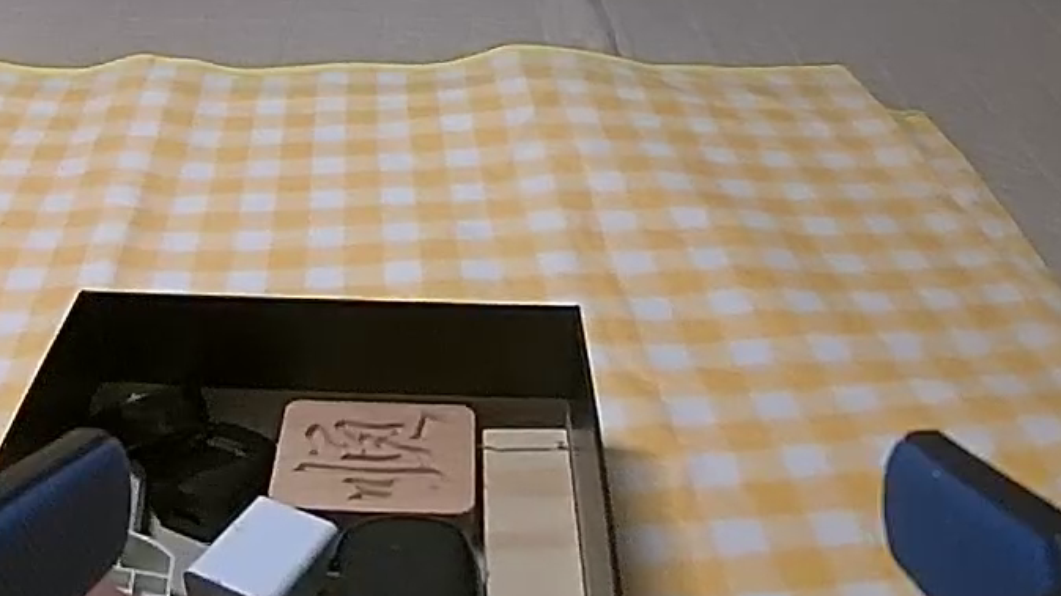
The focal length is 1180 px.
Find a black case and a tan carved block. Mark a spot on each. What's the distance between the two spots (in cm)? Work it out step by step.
Black case: pixel (403, 587), depth ≈ 35.7 cm
Tan carved block: pixel (380, 459), depth ≈ 43.0 cm
Difference in the image plane ≈ 2.8 cm
Depth difference = 43.0 − 35.7 = 7.3 cm
Total distance = √(difference in the image plane² + depth difference²) = √(2.8² + 7.3²) = 7.8 cm
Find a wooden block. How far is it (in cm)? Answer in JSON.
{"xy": [536, 530], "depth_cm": 40.3}
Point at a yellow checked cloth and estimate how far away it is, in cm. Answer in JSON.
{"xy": [177, 192], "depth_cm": 65.0}
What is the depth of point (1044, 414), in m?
0.493
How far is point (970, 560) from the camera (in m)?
0.107
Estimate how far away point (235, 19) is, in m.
0.888
